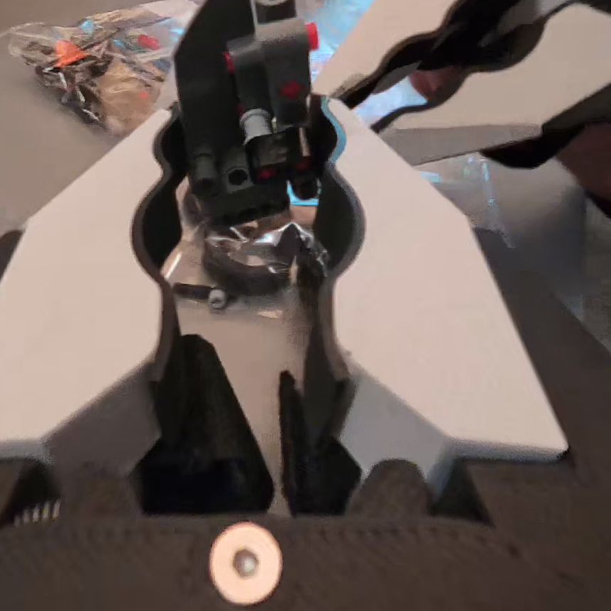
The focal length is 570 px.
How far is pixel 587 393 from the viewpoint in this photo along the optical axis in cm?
7.6

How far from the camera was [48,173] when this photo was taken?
28.4cm

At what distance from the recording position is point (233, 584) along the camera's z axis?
0.193 ft

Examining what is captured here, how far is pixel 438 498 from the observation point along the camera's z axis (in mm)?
75

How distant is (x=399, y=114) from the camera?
148 mm

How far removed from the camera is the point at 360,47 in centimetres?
14.7
